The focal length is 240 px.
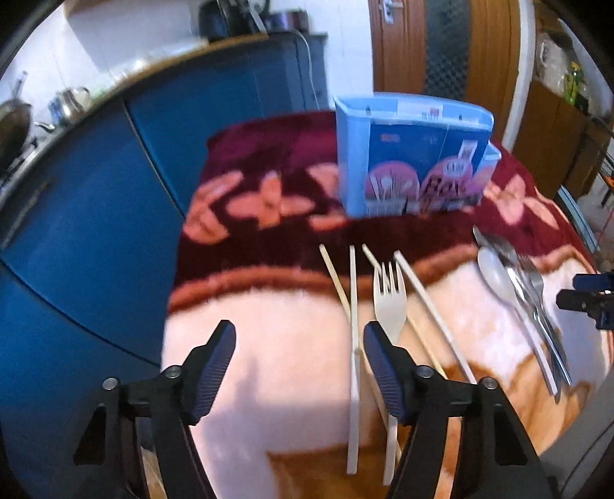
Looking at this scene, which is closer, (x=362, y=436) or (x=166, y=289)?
(x=362, y=436)

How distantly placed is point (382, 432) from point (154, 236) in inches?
22.72

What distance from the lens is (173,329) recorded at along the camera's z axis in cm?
18.7

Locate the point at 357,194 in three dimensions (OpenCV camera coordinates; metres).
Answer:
(0.053, -0.066, 0.216)

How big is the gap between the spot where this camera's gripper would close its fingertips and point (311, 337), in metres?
0.045

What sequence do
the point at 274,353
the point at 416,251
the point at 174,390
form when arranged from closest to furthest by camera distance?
the point at 174,390 < the point at 274,353 < the point at 416,251

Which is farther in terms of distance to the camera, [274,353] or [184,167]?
[184,167]

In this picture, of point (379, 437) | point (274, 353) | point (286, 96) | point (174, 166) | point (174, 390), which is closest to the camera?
point (174, 390)

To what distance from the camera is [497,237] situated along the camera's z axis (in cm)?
19.3

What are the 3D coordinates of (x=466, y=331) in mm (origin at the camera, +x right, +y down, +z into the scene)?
(132, 55, 150)

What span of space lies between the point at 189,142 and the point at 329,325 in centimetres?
56.9

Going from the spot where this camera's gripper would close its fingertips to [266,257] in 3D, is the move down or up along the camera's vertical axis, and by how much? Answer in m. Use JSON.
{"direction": "up", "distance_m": 0.040}

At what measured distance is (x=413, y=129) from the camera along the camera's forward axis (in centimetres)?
14.5

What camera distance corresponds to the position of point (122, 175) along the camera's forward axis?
35.8 centimetres

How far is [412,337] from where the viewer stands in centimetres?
15.8

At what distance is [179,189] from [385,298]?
1.820 feet

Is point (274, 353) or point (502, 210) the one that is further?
point (502, 210)

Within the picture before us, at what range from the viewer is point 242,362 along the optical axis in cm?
16.5

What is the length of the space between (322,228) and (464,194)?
168 mm

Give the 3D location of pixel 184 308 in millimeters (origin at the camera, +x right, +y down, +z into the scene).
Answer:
(-109, 42, 198)

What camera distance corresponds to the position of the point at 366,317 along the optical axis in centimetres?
17.2

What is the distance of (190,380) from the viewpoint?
6.9cm

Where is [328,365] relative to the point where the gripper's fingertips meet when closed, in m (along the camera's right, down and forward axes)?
(0.019, 0.038, 0.026)

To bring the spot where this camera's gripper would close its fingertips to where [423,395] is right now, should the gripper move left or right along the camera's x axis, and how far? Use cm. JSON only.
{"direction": "right", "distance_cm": 4.0}

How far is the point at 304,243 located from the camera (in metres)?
0.220

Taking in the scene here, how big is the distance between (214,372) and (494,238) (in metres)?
0.276

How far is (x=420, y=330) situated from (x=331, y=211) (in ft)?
0.530
